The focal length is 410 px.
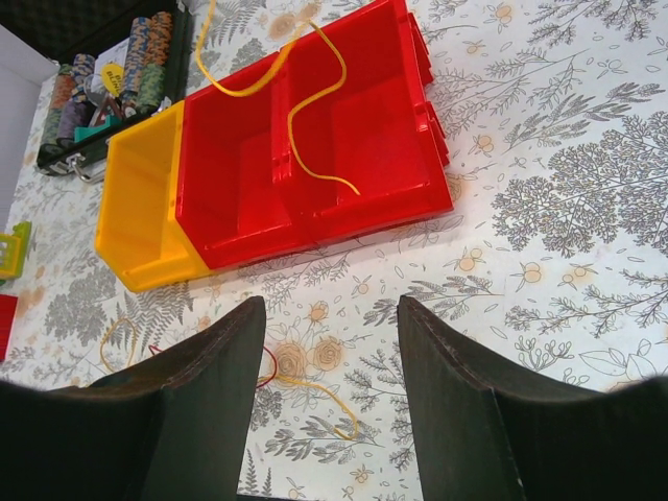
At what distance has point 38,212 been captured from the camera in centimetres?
68.3

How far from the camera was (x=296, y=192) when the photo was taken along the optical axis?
335 millimetres

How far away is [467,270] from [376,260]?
7.8 centimetres

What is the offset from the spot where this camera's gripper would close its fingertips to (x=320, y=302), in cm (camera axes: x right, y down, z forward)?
(-1.1, 2.4, 22.3)

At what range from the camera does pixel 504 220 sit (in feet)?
1.033

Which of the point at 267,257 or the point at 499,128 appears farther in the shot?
the point at 267,257

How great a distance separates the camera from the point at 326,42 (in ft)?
1.180

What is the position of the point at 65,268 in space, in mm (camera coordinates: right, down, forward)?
(-393, 20, 593)

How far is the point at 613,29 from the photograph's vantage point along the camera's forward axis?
12.44 inches

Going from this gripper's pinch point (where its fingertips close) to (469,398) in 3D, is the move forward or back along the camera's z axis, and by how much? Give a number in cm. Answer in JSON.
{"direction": "back", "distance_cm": 7.9}

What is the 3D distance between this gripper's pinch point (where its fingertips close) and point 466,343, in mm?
60

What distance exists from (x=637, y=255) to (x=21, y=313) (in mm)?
766

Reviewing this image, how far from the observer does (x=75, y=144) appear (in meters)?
0.598

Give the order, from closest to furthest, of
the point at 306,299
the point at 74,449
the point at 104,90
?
1. the point at 74,449
2. the point at 306,299
3. the point at 104,90

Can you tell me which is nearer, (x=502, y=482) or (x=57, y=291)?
(x=502, y=482)

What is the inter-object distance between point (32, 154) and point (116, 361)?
1.689ft

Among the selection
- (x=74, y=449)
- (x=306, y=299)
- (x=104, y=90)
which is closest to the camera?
(x=74, y=449)

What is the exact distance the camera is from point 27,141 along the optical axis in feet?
2.699

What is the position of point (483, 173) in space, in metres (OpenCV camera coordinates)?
(0.122, -0.066, 0.333)

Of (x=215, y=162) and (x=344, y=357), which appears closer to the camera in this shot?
(x=344, y=357)

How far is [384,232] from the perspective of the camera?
0.361 metres

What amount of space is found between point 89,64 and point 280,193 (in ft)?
1.813

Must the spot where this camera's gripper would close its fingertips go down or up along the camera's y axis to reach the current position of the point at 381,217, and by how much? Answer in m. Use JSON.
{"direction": "up", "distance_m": 0.049}

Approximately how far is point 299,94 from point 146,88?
0.285m

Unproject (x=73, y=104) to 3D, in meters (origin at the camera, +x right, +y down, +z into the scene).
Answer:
(-0.411, -0.237, 0.639)

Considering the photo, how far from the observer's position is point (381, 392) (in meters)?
0.323

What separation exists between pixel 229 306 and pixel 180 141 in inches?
6.88
